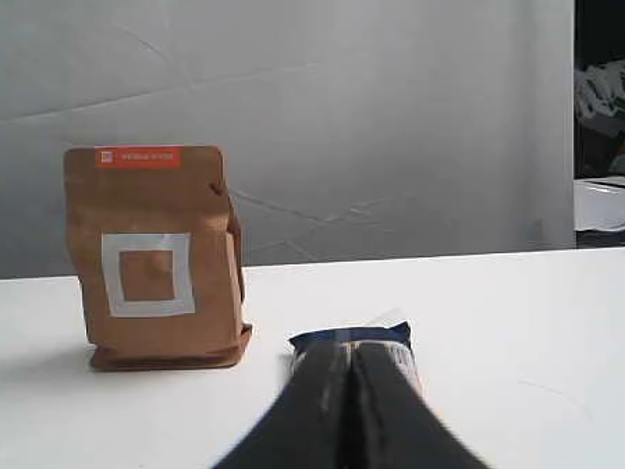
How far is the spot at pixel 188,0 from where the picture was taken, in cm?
90.8
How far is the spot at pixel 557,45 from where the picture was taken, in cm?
90.7
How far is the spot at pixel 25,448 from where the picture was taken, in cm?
49.6
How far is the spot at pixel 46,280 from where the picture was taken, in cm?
77.2
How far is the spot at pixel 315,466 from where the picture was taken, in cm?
7.6
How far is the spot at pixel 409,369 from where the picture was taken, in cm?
50.7
